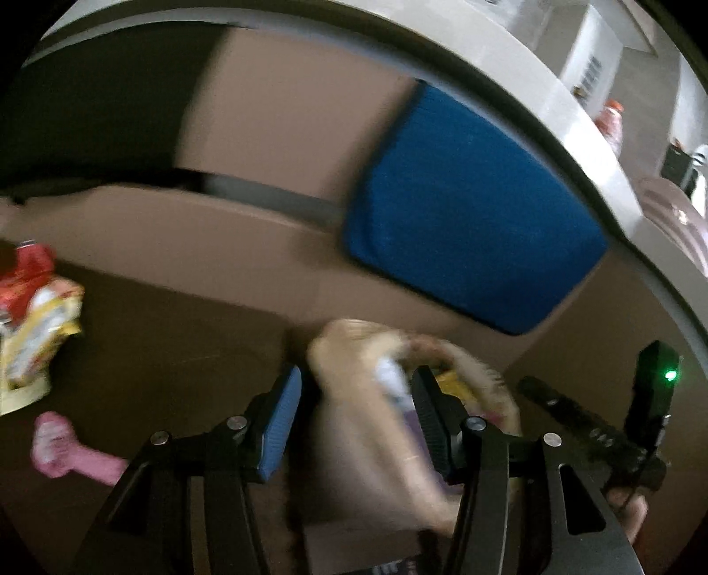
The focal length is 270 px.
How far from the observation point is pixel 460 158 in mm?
197

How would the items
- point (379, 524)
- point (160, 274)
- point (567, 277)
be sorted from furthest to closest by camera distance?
point (567, 277)
point (160, 274)
point (379, 524)

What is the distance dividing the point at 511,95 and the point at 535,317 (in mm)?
326

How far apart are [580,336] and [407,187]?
0.39 m

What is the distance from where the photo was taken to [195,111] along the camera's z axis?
146 mm

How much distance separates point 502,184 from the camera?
21.5 centimetres

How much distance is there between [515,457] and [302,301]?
26.0 centimetres

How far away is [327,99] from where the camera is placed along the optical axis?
16.4 cm

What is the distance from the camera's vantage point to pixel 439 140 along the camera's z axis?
185mm

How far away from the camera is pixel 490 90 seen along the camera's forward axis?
0.496 feet

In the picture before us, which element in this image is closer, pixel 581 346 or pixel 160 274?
pixel 160 274

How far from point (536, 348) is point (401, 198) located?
0.40 m

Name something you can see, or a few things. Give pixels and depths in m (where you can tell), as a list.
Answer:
- pink wrapper (71,451)
- bag (354,399): 0.206 m

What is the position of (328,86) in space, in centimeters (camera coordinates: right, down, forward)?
(-2.0, -15.8, 15.7)

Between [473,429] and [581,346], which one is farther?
[581,346]

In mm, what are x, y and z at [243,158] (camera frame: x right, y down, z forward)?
(-91, -114, 186)

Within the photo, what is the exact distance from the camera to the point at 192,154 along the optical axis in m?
0.17

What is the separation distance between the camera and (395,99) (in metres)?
0.17
